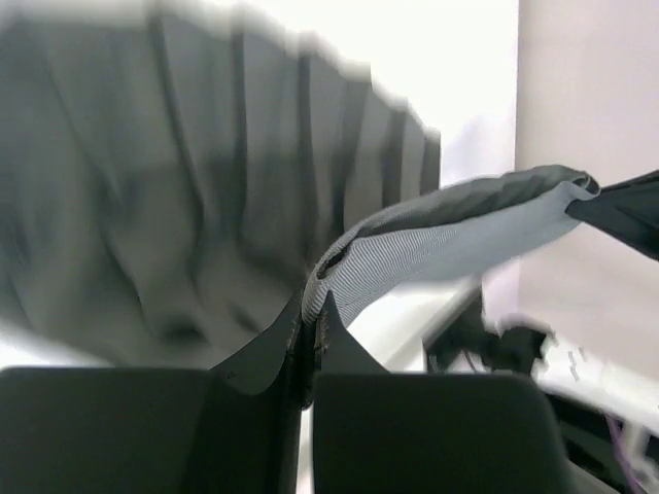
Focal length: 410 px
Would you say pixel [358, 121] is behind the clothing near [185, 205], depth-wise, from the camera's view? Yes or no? Yes.
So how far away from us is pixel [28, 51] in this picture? Approx. 20.9 cm.
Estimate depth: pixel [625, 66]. Approx. 61.2 cm.
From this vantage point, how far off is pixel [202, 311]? Approx. 30.7 cm.
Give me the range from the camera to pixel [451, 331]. Approx. 66.0 cm.
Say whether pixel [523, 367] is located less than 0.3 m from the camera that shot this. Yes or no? No.
